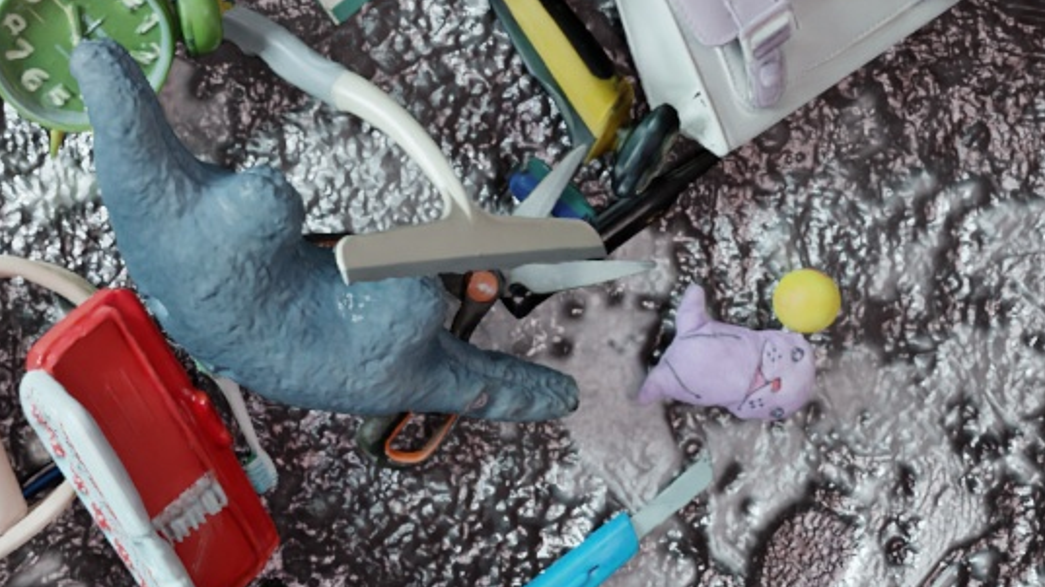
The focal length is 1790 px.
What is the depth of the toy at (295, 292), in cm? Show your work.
Opposite edges: (74, 46), (570, 411)
Actual size ≈ 33.7 cm
Size in the image = √((570 − 74)² + (411 − 46)²) = 616 px
Depth = focal length × actual size ÷ size in the image = 1790 × 33.7 ÷ 616 = 97.9 cm
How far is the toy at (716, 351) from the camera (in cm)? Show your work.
Opposite edges: (671, 341), (808, 401)
Actual size ≈ 9.2 cm
Size in the image = √((808 − 671)² + (401 − 341)²) = 150 px
Depth = focal length × actual size ÷ size in the image = 1790 × 9.2 ÷ 150 = 109.8 cm
